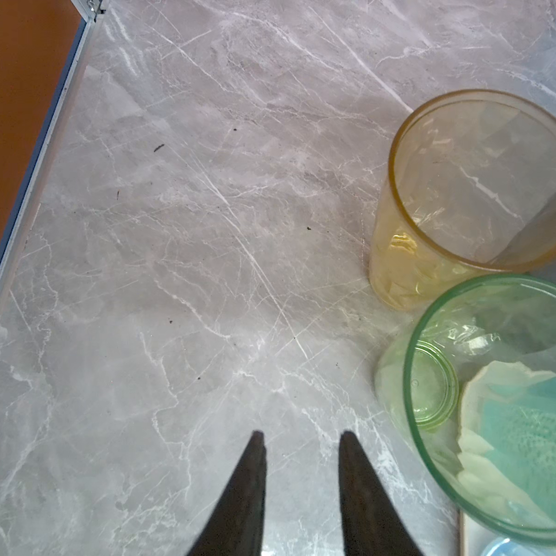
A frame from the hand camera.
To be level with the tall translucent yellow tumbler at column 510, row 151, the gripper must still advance 10.3 cm.
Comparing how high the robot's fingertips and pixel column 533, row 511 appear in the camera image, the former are higher.
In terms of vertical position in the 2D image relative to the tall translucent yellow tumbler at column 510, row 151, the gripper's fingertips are further down.
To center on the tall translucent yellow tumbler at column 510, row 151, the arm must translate right.
